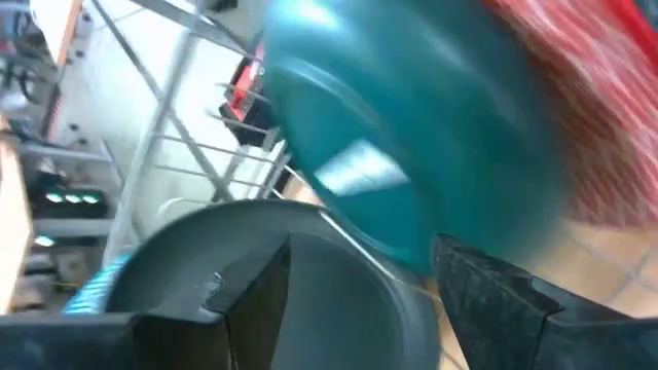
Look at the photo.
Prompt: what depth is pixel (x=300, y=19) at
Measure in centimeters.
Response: 13.0 cm

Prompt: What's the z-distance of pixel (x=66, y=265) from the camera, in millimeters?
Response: 3046 mm

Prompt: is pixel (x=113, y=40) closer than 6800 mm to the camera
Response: yes

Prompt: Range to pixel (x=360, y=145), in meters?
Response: 0.141 m

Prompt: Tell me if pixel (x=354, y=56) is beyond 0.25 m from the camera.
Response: no

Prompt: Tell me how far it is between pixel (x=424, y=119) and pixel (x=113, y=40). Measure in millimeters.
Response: 3665 mm

